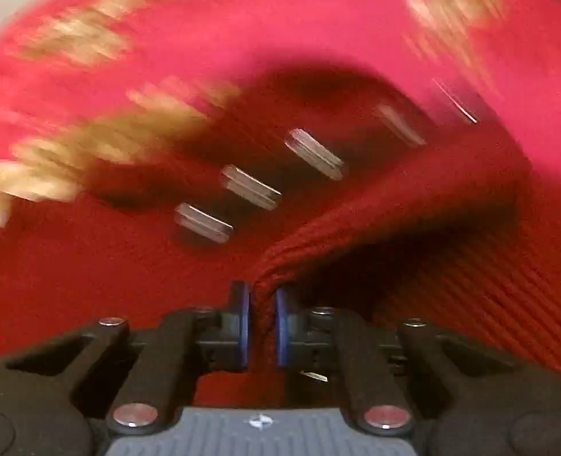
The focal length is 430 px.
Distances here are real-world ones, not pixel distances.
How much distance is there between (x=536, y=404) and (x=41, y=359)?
95 mm

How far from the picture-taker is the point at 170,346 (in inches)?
3.36

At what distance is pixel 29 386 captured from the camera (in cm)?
6.3

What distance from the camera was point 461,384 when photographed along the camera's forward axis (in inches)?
2.73

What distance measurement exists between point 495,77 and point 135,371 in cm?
41.8

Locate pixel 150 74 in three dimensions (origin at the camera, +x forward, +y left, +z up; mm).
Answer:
(473, 155, 182)

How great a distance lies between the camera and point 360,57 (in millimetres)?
427

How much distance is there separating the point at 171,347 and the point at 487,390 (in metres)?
0.06

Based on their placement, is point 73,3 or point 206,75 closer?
point 206,75

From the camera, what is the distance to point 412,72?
1.285 feet

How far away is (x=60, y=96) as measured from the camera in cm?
48.5

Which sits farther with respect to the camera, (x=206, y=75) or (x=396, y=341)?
(x=206, y=75)

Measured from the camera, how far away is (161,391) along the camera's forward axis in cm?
6.9

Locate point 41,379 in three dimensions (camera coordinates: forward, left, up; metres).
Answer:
(0.066, 0.043, -0.029)

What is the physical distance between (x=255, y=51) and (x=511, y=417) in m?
0.48

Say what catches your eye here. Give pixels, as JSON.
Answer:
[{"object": "dark red ribbed knit cardigan", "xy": [390, 205]}]

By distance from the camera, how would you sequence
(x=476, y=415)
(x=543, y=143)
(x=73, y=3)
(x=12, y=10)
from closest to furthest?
(x=476, y=415) → (x=543, y=143) → (x=73, y=3) → (x=12, y=10)

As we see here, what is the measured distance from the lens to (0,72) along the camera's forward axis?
2.080 ft
